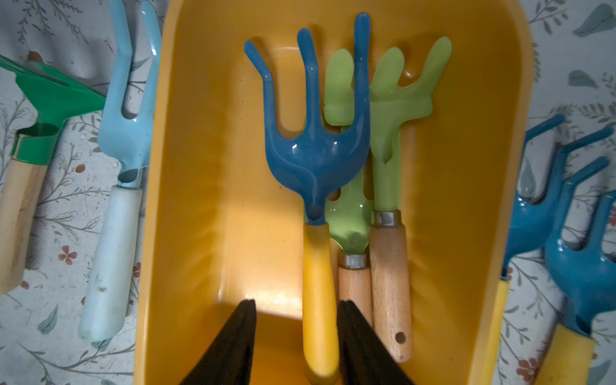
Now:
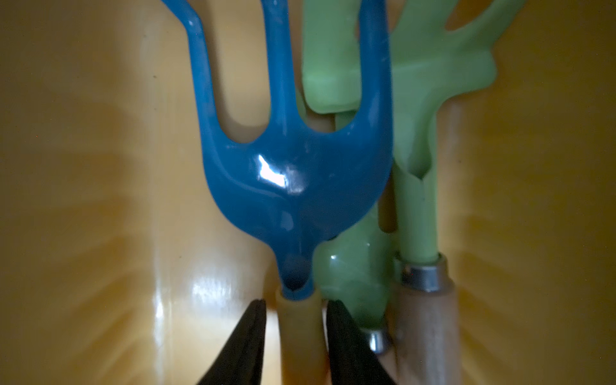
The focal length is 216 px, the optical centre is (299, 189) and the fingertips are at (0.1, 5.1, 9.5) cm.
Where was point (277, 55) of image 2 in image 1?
[312, 94]
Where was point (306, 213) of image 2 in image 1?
[321, 178]
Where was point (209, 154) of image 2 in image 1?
[269, 144]
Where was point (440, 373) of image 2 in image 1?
[393, 275]
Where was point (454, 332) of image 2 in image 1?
[402, 250]
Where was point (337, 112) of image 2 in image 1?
[342, 125]
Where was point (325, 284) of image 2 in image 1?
[333, 227]
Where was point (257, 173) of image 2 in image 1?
[295, 155]
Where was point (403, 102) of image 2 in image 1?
[380, 123]
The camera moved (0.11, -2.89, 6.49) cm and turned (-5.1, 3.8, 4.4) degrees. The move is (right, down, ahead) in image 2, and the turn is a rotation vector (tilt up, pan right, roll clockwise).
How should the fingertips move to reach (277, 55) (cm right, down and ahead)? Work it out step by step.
Match in image 1: (312, 94)
Lens distortion: small, but non-square pixels can throw off triangulation
Estimated depth ≈ 7.8 cm
Right of the camera ≈ -0.8 cm
Down from the camera ≈ -4.5 cm
Offset = (right, down, depth) - fingertips = (-0.8, -4.5, 7.8) - (0.1, 5.1, 9.5) = (-0.9, -9.6, -1.7) cm
Between the fingers? no
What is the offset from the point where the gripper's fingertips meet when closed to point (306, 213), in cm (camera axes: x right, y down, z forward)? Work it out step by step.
Match in image 1: (321, 178)
Lens distortion: small
With the camera's turn undone = (321, 178) rotated by (5.1, -3.8, -4.4) degrees = (305, 158)
Shift in y = 158 - 213 = -55 px
Pixels from centre = 158 - 189 = -31 px
Depth = (focal length × move down - pixels from centre × move ahead) / shift = (216 × (-2.89) - (-31) × 6.49) / (-55) = (-624.24 - (-201.19)) / (-55) = -423.05 / (-55) = 7.7 cm
Right of the camera = (x - centre x) × depth / focal length = (306 - 299) × 7.7 / 216 = 0.2 cm
Down from the camera = (y - centre y) × depth / focal length = (213 - 189) × 7.7 / 216 = 0.9 cm
Offset = (right, down, depth) - fingertips = (0.2, 0.9, 7.7) - (0.1, 5.1, 9.5) = (0.1, -4.2, -1.8) cm
Between the fingers? no
